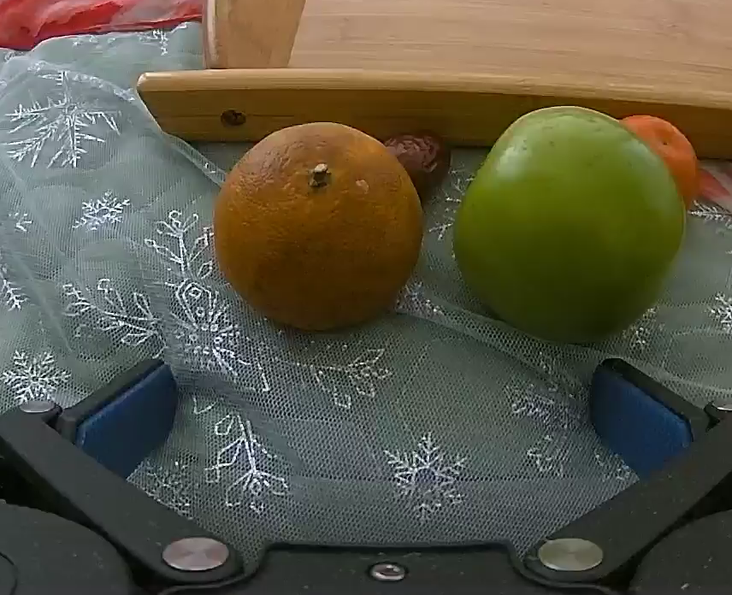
Q1. In this image, is the empty wooden tray at [528, 10] over 50 centimetres away from the camera? (yes/no)
A1. no

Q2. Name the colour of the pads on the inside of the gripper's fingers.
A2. Blue

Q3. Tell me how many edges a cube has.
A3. 12 edges

Q4. Find the real distance, not the image one, between the green apple at [570, 224] and the empty wooden tray at [528, 10]. (Unit: centimetres)
A4. Close to 17.2 centimetres.

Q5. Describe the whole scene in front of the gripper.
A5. An open black gripper with blue pads faces a pale grey-green mesh cloth with silvery snowflake patterns. A dull orange citrus fruit and a shiny green apple sit side by side, with a small wrinkled reddish-brown item and a small bright orange fruit partly hidden behind them. A light wooden tray is at the back, and something red is in the top left corner.

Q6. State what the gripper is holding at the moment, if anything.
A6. Nothing; it's open and empty

